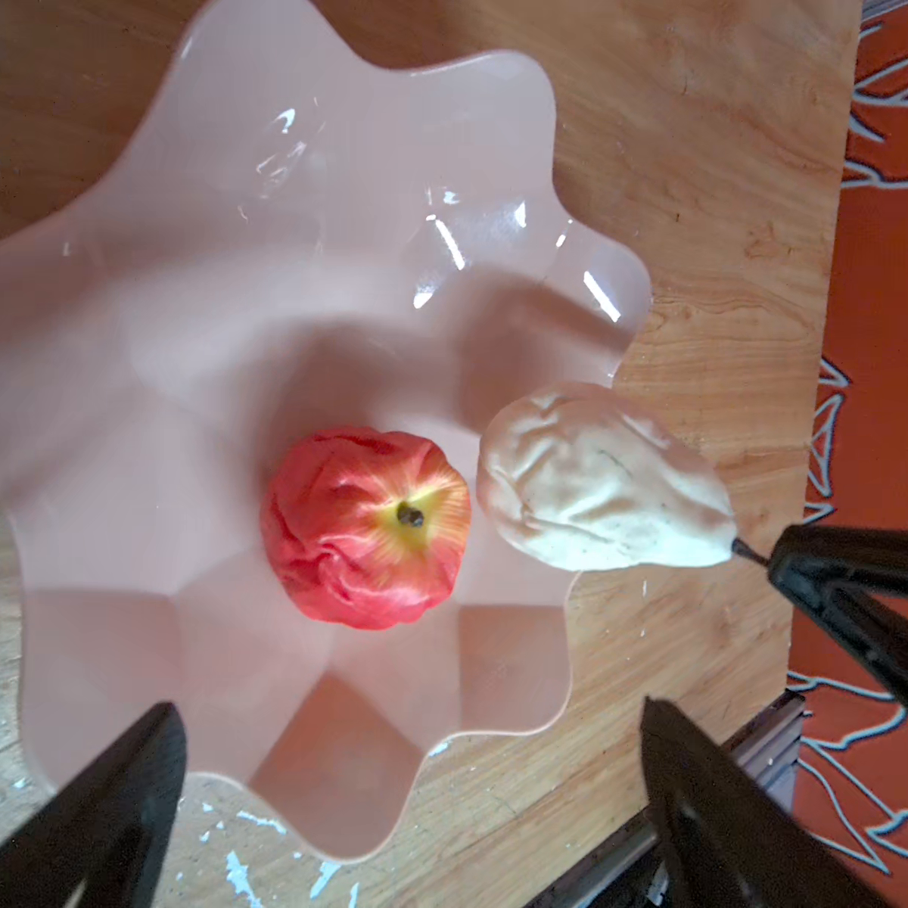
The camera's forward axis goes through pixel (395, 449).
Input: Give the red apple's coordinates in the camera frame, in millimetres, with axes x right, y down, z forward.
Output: -14, 21, 156
